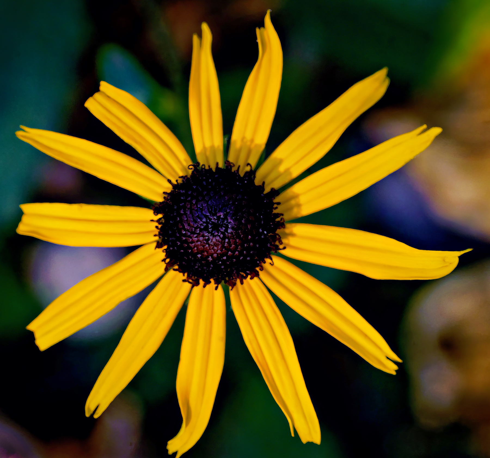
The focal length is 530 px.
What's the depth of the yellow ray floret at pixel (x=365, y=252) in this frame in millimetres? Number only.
79

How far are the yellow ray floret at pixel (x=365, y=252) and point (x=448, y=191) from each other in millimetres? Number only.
41

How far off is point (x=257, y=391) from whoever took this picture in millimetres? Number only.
111

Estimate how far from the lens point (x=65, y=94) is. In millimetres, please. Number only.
111

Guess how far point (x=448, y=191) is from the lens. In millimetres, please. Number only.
110

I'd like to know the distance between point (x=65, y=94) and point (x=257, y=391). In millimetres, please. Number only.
74

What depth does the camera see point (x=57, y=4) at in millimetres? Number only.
108

